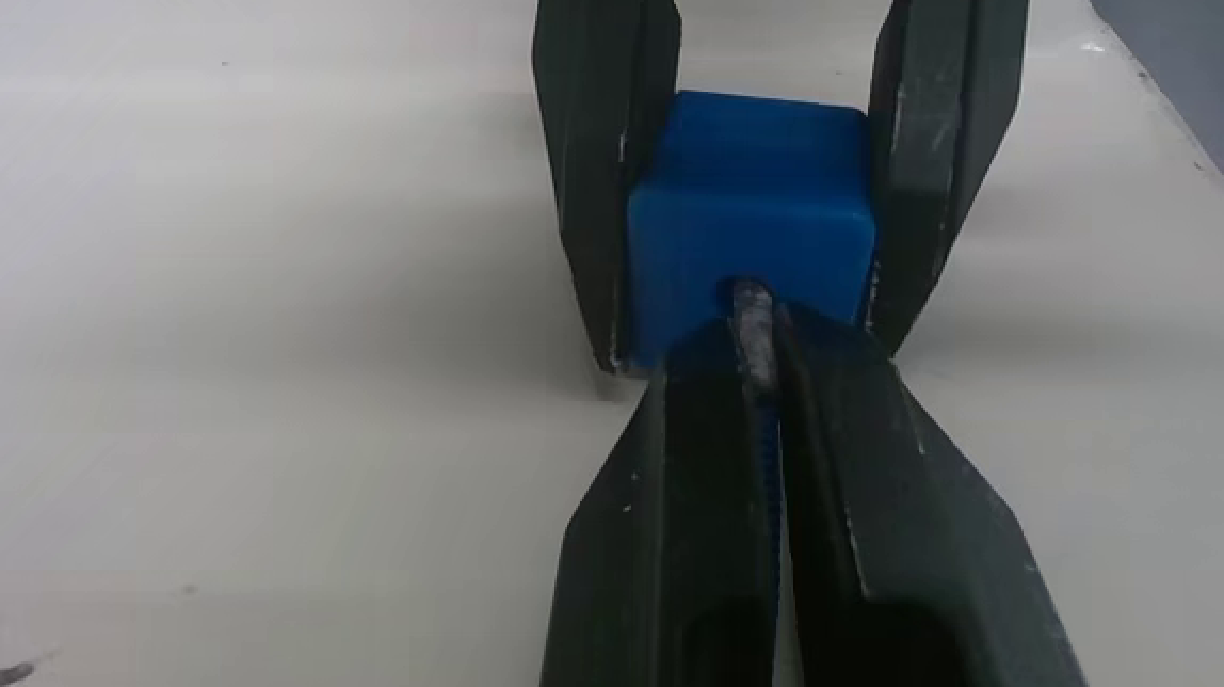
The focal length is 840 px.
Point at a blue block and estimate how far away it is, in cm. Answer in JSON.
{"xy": [751, 188], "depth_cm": 9.9}
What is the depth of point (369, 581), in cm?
9.3
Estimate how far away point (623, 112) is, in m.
0.102
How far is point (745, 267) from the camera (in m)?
0.101
